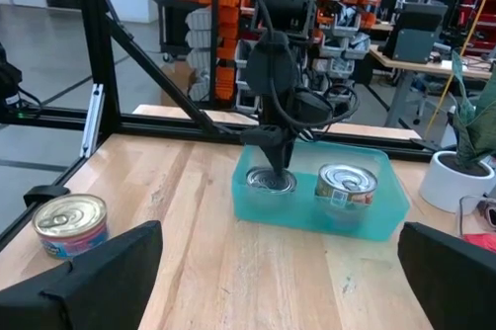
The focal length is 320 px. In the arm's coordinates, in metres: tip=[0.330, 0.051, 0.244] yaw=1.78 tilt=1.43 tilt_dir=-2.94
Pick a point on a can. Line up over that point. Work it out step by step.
Can: pixel (270, 182)
Going straight down, the gripper lands: below the picture
Error right in the picture ≈ 0.030 m
Error up in the picture ≈ 0.331 m
Picture right, in the arm's axes = (cos(yaw), sin(yaw)) = (cos(1.78), sin(1.78)) = (-0.208, 0.978)
Picture up, in the arm's axes = (-sin(yaw), cos(yaw)) = (-0.978, -0.208)
Move = error right × picture right + error up × picture up = 0.030 × (-0.208, 0.978) + 0.331 × (-0.978, -0.208) = (-0.330, -0.040) m
Target = tip + move = (0.330, 0.051) + (-0.330, -0.040) = (0.000, 0.011) m
Length of the move = √((-0.330)² + (-0.040)²) = 0.332 m
Lined up to begin with (within 0.02 m)? 0.332 ≥ 0.02, so no
